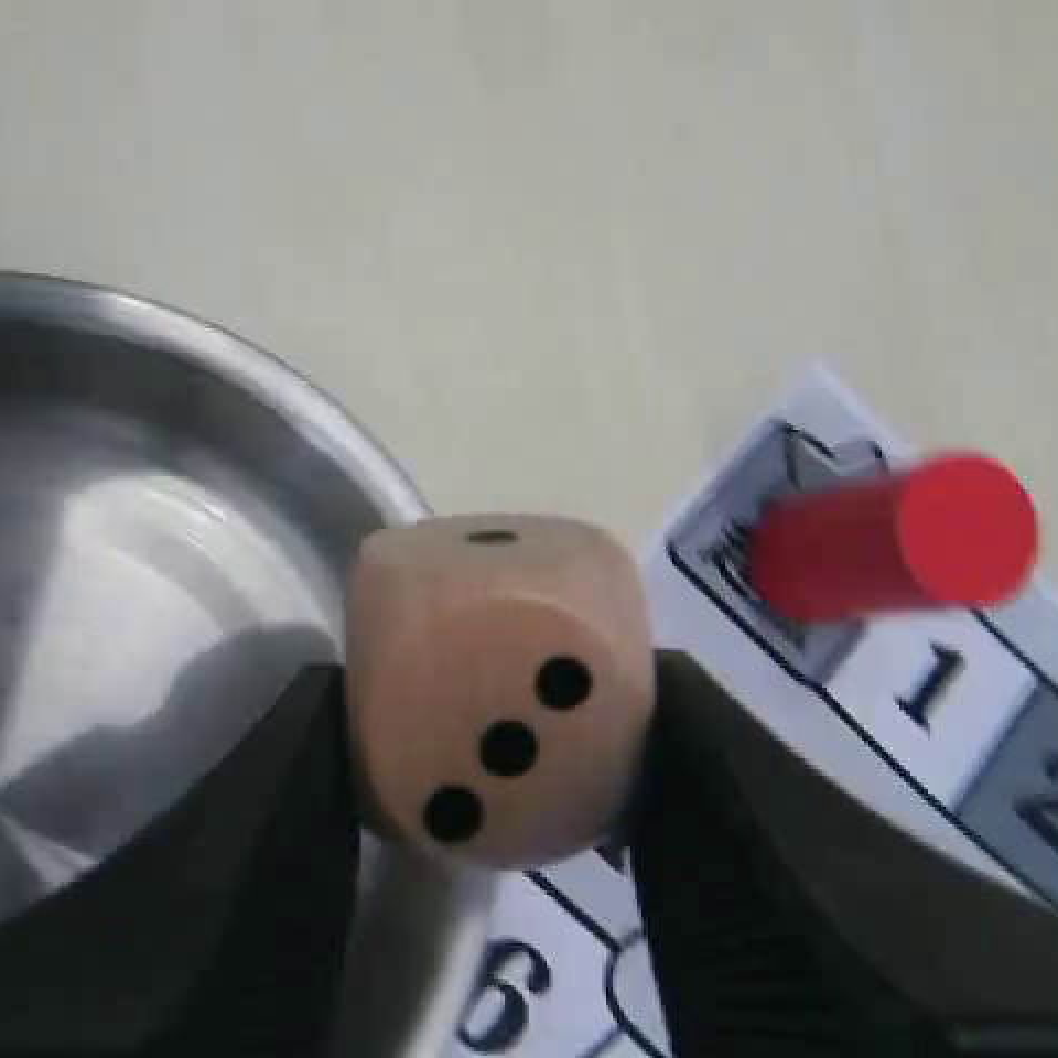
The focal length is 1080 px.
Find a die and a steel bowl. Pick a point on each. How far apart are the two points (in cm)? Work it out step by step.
Die: pixel (499, 627), depth ≈ 10.9 cm
Steel bowl: pixel (58, 523), depth ≈ 21.8 cm
Difference in the image plane ≈ 8.3 cm
Depth difference = 21.8 - 10.9 = 10.9 cm
Distance = √(difference in the image plane² + depth difference²) = √(8.3² + 10.9²) = 13.7 cm
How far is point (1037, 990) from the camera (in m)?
0.055
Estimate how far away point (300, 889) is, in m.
0.089
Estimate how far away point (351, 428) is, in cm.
19.6
